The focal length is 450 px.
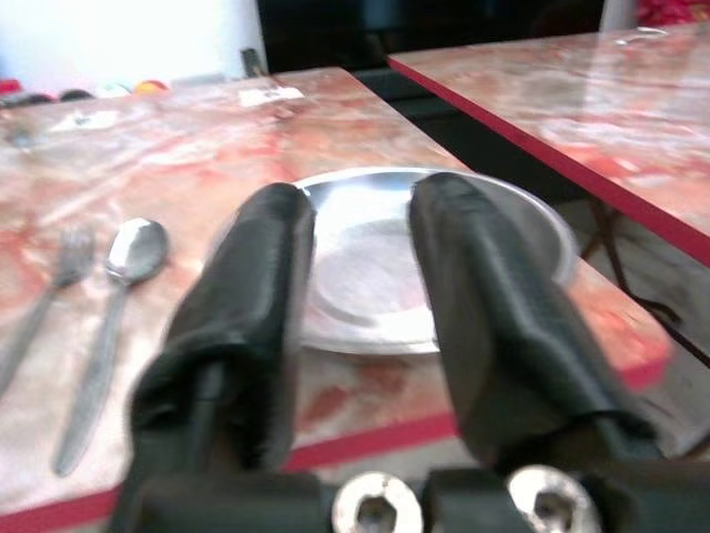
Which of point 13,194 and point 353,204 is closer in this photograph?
point 353,204

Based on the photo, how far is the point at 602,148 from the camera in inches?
15.63

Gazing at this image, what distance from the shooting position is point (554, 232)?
0.233 metres

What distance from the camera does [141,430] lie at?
6.6cm

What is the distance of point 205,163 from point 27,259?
190 millimetres

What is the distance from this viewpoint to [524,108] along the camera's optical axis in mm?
524

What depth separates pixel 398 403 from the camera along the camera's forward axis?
7.31 inches

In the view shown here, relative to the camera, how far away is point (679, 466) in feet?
0.201

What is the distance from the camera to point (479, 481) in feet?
0.202

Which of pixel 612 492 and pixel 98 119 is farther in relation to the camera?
pixel 98 119

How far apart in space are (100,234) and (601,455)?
1.156 ft

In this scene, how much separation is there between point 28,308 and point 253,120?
417mm

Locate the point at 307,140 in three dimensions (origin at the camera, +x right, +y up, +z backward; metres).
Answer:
(-0.053, 0.135, -0.502)

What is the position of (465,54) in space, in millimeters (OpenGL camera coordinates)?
(220, 407, -878)

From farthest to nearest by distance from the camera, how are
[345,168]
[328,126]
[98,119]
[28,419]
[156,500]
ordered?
[98,119] > [328,126] > [345,168] > [28,419] > [156,500]

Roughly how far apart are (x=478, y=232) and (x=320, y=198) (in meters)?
0.231

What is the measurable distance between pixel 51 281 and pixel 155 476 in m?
0.272

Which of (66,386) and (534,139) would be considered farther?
(534,139)

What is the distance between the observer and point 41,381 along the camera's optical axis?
20.7 cm

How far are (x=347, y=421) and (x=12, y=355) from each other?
174mm

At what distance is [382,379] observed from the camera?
196 mm

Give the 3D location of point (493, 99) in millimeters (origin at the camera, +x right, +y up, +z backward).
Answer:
(179, 207, -571)

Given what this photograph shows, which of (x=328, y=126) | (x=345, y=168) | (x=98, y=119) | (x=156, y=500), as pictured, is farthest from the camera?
(x=98, y=119)
